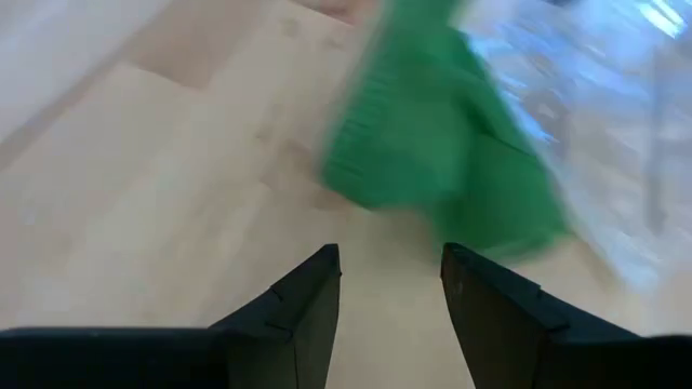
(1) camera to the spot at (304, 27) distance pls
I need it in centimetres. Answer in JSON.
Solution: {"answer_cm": 19.3}
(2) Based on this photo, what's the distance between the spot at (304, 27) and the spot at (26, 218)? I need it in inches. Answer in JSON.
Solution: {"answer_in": 6.1}
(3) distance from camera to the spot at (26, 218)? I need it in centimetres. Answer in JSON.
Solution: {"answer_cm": 12.9}
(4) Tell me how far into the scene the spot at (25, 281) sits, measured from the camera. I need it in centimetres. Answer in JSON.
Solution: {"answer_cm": 12.0}
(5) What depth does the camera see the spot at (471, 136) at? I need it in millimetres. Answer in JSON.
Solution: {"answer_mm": 141}
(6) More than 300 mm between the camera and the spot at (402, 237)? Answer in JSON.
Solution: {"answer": false}
